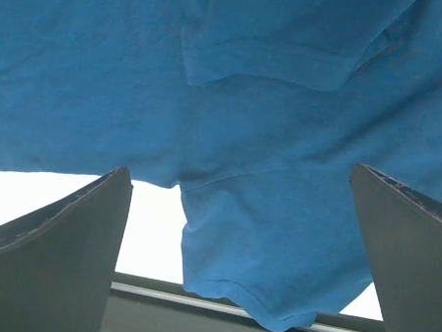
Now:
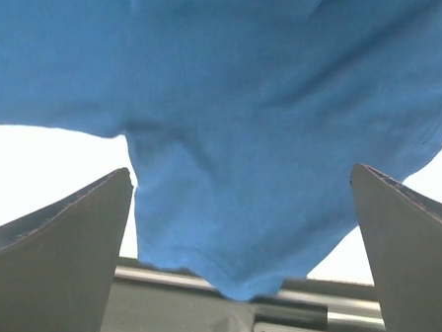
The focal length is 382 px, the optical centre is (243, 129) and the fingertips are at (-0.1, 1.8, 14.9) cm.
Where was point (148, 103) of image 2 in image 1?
[199, 157]
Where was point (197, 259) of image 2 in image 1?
[237, 291]
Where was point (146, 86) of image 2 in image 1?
[198, 143]
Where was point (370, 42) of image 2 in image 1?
[395, 110]
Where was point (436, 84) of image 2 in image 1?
out of view
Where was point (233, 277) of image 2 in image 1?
[270, 310]
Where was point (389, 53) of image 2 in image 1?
[412, 120]
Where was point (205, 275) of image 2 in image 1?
[244, 306]
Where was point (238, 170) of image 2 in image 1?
[276, 215]
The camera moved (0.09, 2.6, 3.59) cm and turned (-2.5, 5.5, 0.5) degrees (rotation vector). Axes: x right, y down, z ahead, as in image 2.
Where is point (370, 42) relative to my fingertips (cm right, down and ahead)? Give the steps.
Same point in image 1: (395, 110)
Lens distortion: small
With the camera's turn undone = (395, 110) rotated by (2.5, -5.5, -0.5) degrees = (354, 93)
Parallax in y = 93 − 42 = 51 px
Pixels from centre = 93 − 129 = -36 px
Depth = (focal length × move down − pixels from centre × move ahead) / parallax = (382 × 2.6 − (-36) × 3.59) / 51 = (993.2 − (-129.24)) / 51 = 1122.44 / 51 = 22.0 cm
Right of the camera = (x − centre x) × depth / focal length = (370 − 243) × 22.0 / 382 = 7.3 cm
Down from the camera = (y − centre y) × depth / focal length = (42 − 129) × 22.0 / 382 = -5.0 cm
Offset = (right, down, depth) − fingertips = (7.3, -5.0, 22.0) − (-0.1, 1.8, 14.9) = (7.4, -6.8, 7.1) cm
Between the fingers? no
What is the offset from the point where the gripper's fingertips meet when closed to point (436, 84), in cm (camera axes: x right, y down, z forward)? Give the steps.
Same point in image 1: out of view, so can't triangulate
Depth by eye ≈ 22.1 cm
Right of the camera = (x − centre x) × depth / focal length = (436 − 243) × 22.1 / 382 = 11.2 cm
Down from the camera = (y − centre y) × depth / focal length = (84 − 129) × 22.1 / 382 = -2.6 cm
Offset = (right, down, depth) − fingertips = (11.2, -2.6, 22.1) − (-0.1, 1.8, 14.9) = (11.3, -4.4, 7.2) cm
Between the fingers? no
